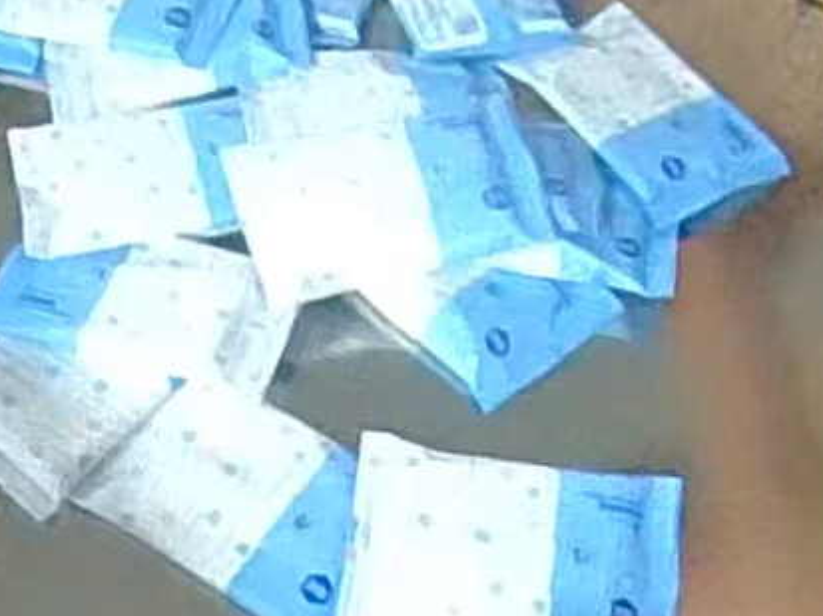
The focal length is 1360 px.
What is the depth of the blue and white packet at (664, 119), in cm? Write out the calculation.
Edges: (568, 33), (740, 204)
True size ≈ 11.8 cm
Size in the image = √((740 − 568)² + (204 − 33)²) = 243 px
Distance from the camera = focal length × true size ÷ size in the image = 1360 × 11.8 ÷ 243 = 66.0 cm
